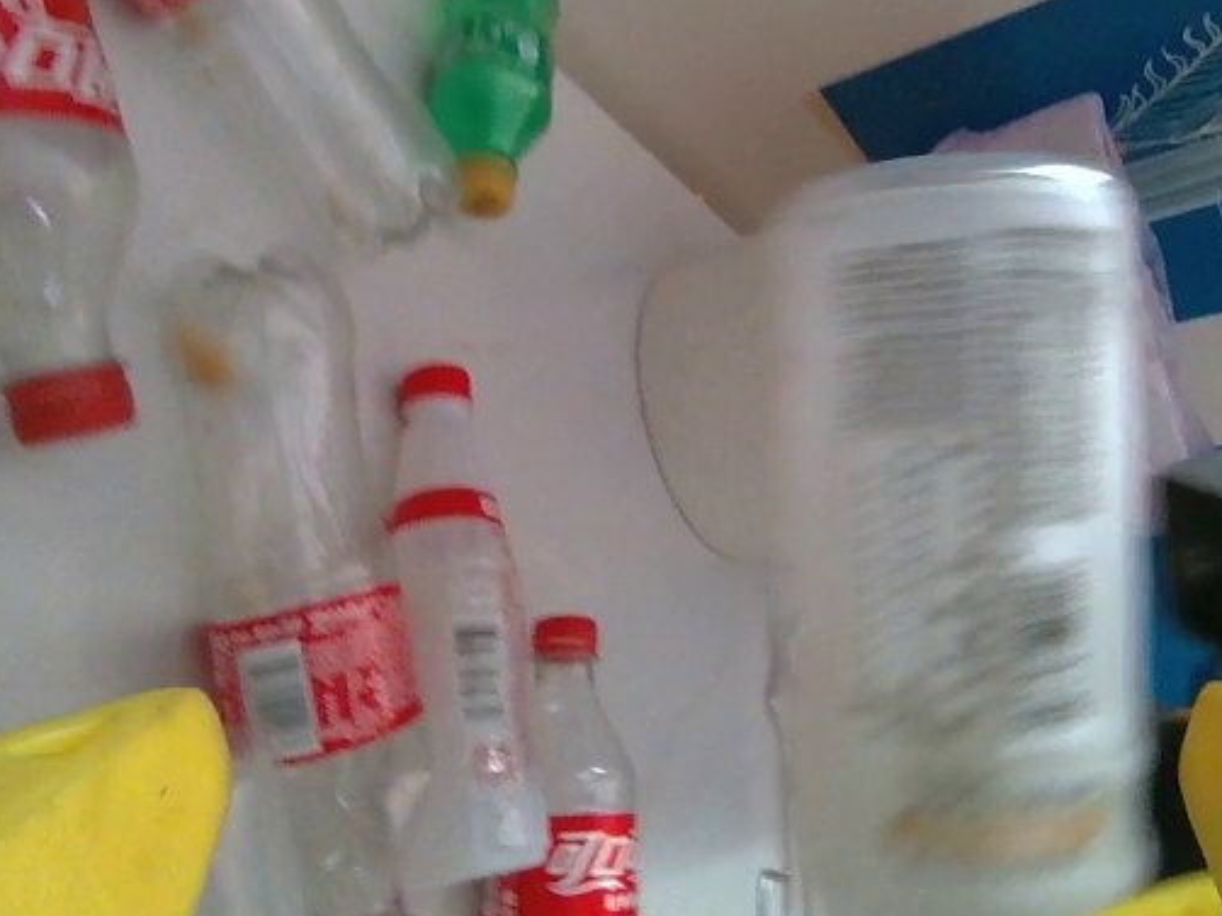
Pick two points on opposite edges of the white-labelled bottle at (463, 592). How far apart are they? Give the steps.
True span ~ 20.2 cm
Endpoints: (454, 364), (476, 879)
Span in pixels = sqrt((476 - 454)**2 + (879 - 364)**2) = 515 px
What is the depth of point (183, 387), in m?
0.321
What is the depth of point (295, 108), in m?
0.371
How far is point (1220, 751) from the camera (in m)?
0.087
